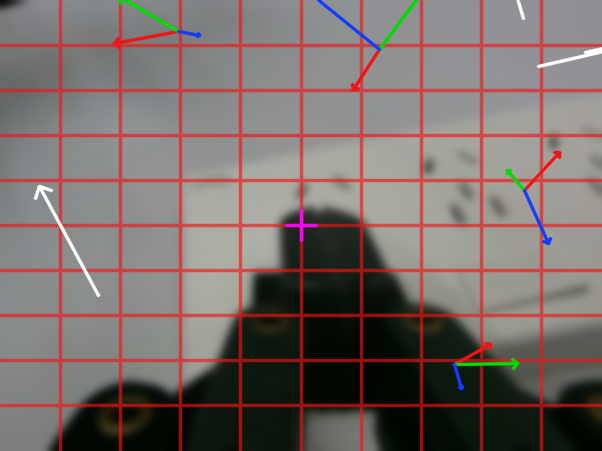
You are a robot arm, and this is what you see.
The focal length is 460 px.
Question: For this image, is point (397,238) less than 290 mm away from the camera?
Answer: Yes

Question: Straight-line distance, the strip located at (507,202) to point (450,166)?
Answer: 22 mm

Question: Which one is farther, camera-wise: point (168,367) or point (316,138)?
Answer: Point (316,138)

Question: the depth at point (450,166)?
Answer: 155 mm

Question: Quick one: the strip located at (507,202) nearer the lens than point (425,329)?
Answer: No

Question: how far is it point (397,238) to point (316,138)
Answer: 87 mm

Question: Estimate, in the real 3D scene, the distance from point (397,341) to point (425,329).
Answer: 5 mm

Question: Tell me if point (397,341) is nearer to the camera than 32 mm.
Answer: No

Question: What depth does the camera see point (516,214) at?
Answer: 139 mm

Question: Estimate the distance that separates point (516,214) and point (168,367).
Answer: 115 mm

